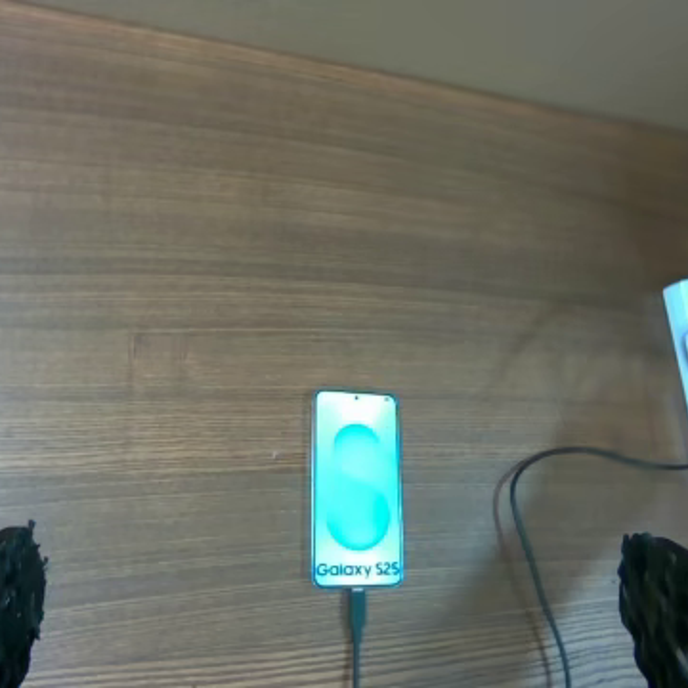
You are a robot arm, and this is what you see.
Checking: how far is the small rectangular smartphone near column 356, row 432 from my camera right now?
19.1 inches
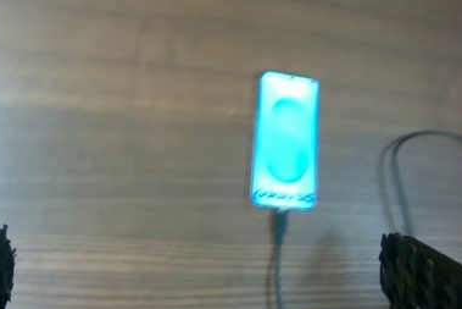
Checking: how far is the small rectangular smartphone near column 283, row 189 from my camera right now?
16.6 inches
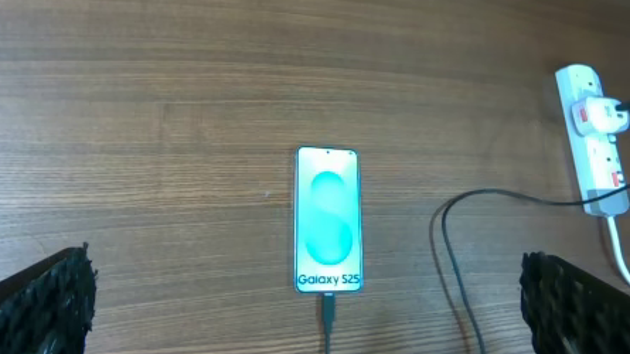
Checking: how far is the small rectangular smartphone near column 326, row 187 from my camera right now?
19.0 inches
